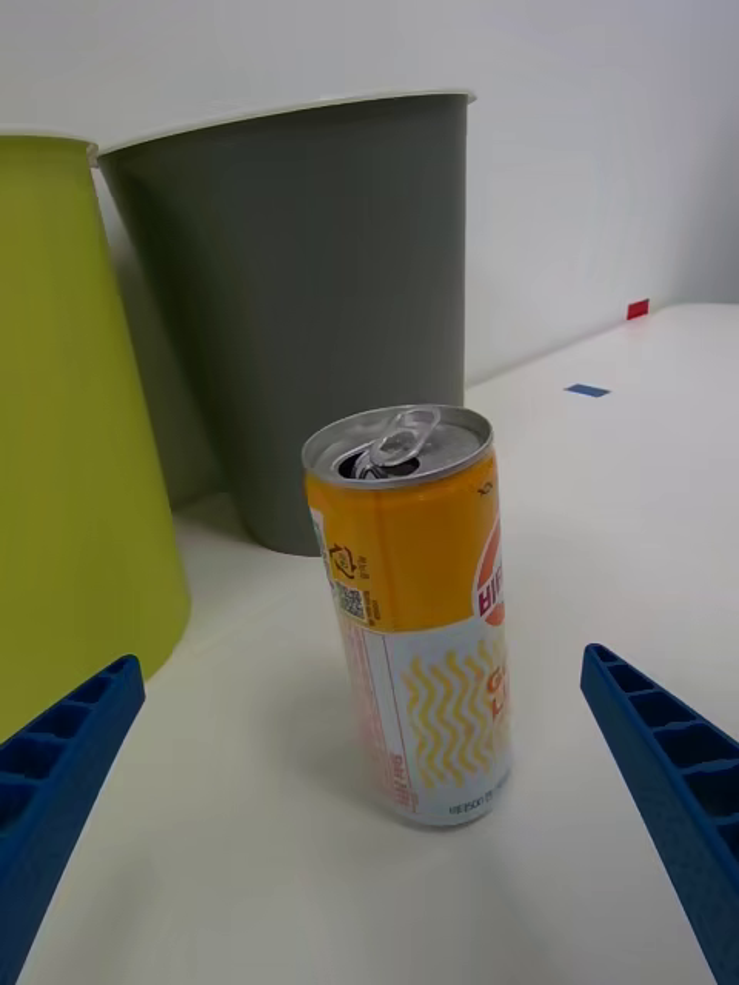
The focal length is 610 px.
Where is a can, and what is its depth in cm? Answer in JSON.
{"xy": [408, 528], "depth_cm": 14.7}
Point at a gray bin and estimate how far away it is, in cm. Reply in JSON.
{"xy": [284, 279], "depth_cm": 28.2}
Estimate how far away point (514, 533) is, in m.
0.357
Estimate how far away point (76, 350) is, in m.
0.232
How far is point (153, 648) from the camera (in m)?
0.297
